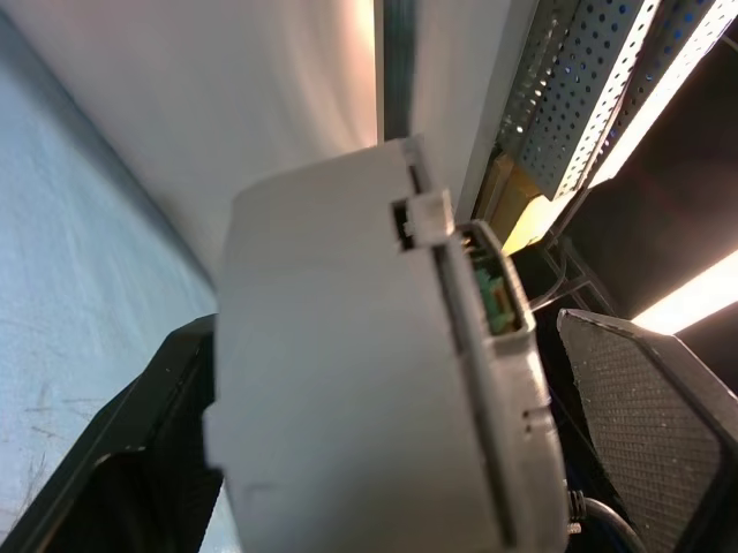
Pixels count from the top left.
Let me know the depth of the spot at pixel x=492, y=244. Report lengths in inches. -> 2.8 in
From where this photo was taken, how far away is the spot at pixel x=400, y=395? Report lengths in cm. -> 6.1 cm
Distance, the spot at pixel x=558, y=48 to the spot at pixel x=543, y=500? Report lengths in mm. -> 659 mm
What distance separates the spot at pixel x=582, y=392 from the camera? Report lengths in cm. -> 9.3 cm
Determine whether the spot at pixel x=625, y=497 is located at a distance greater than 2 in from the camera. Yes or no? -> Yes
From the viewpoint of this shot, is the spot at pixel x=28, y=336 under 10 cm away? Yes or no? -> No
